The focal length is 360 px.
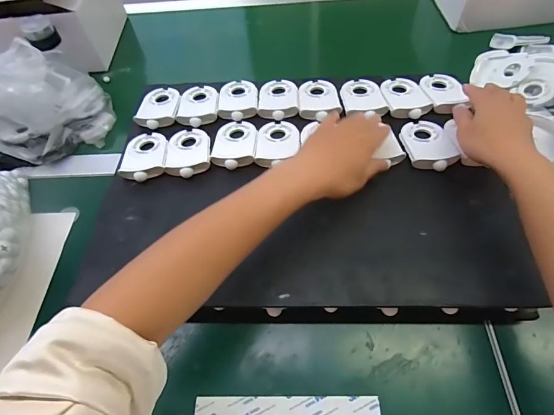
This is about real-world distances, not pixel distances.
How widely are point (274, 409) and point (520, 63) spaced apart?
578 millimetres

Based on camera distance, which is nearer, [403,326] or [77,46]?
[403,326]

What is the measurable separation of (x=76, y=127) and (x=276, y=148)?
327 millimetres

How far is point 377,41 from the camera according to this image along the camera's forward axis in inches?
41.46

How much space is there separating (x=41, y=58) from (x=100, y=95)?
0.10m

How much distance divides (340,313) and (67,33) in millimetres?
619

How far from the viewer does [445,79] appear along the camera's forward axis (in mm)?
534

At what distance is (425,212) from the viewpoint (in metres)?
0.41

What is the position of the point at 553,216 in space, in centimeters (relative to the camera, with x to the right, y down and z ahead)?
(23.8, 0.8, 30.6)

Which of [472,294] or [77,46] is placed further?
[77,46]

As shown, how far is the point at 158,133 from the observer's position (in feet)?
1.67

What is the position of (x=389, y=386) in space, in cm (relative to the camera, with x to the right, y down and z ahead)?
(10.8, 17.2, 34.2)

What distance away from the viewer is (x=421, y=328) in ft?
1.21

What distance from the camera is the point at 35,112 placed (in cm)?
49.8

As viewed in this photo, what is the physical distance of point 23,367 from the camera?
0.21 metres

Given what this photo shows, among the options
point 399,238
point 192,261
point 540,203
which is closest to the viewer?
point 192,261

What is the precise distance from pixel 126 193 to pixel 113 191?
1.9 cm

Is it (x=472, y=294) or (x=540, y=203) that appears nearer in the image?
(x=540, y=203)

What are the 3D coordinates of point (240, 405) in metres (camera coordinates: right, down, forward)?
(-0.035, 0.189, 0.339)

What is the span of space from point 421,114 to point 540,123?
16.4 cm

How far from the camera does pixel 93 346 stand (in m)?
0.22

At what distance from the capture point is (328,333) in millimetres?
375

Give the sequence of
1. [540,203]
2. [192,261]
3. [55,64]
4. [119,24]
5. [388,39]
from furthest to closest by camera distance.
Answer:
[388,39] > [119,24] > [55,64] > [540,203] > [192,261]
